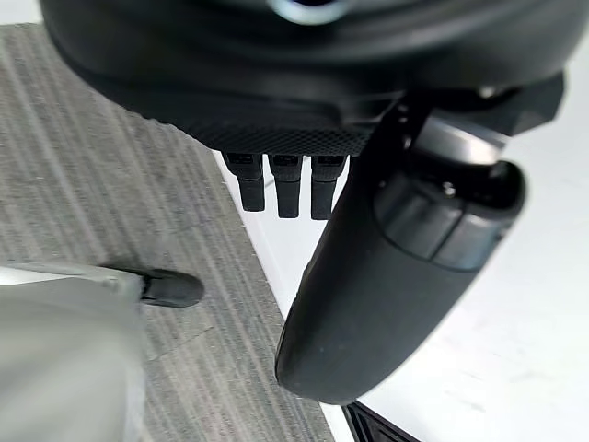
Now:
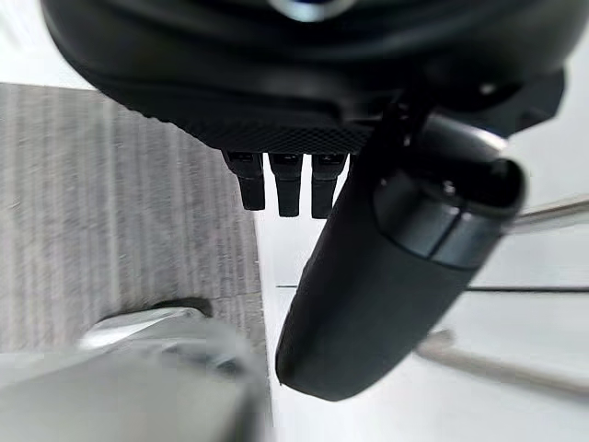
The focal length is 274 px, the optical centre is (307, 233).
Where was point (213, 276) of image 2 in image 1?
[186, 204]
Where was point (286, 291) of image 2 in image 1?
hidden
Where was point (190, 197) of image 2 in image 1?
[133, 127]
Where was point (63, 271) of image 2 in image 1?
[28, 230]
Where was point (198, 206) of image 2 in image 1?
[145, 136]
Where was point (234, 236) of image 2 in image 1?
[193, 160]
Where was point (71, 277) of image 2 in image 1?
[40, 235]
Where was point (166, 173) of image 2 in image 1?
[97, 105]
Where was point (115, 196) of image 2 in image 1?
[51, 142]
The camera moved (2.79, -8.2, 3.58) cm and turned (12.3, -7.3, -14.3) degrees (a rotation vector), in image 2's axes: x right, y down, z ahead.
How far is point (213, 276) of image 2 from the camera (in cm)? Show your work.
Match in image 1: (186, 204)
Lens distortion: small
With the camera's turn undone = (186, 204) rotated by (-12.3, 7.3, 14.3) degrees = (229, 239)
Shift in y = 239 - 276 = -37 px
Pixels from centre = 239 - 233 = 6 px
Depth = (focal length * move down - pixels from centre * move ahead) / shift = (274 * (-8.2) - 6 * 3.58) / (-37) = (-2246.8 - 21.48) / (-37) = -2268.28 / (-37) = 61.3 cm
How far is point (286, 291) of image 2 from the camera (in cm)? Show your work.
Match in image 1: hidden, so can't triangulate
Depth by eye: about 50.5 cm
